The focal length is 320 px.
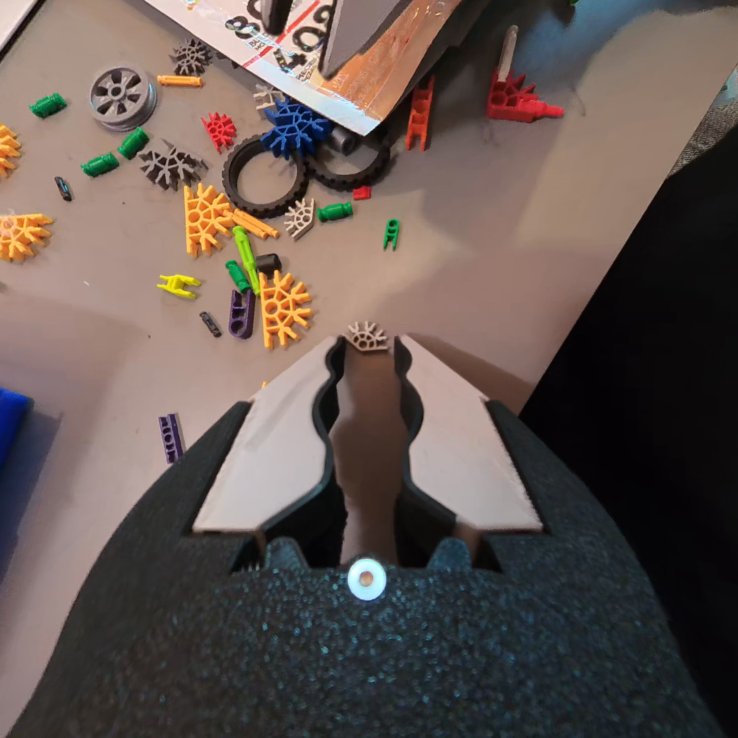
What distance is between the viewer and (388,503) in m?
0.14

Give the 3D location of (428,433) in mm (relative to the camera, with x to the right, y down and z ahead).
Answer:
(15, 17, 83)

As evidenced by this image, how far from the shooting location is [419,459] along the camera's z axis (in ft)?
0.25

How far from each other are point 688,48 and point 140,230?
0.971 ft

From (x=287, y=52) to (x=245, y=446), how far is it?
21.1 centimetres

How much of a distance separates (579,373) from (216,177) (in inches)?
8.25

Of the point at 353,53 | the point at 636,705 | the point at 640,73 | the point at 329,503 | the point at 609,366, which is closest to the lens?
the point at 636,705

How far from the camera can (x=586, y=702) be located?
0.04 m

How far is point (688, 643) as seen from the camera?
10.6 centimetres

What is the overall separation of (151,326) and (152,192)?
7.6 cm

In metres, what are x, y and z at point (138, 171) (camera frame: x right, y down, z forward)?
(-0.128, -0.109, 0.183)

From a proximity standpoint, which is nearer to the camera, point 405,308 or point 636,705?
point 636,705

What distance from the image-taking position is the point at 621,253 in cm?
15.4

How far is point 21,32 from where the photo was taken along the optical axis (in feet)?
0.68

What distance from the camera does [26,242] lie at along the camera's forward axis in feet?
0.59

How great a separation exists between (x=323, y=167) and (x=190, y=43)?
120 millimetres

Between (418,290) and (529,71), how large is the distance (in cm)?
13.1

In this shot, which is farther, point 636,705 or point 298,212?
point 298,212

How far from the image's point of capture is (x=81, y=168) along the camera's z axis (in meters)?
0.19

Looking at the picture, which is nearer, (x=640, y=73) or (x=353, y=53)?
(x=353, y=53)

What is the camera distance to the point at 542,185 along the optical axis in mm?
159

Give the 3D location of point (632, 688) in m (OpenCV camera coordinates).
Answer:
(0.033, 0.040, 0.040)

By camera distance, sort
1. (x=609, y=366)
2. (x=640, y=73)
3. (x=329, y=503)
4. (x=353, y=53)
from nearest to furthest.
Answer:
(x=329, y=503), (x=353, y=53), (x=609, y=366), (x=640, y=73)
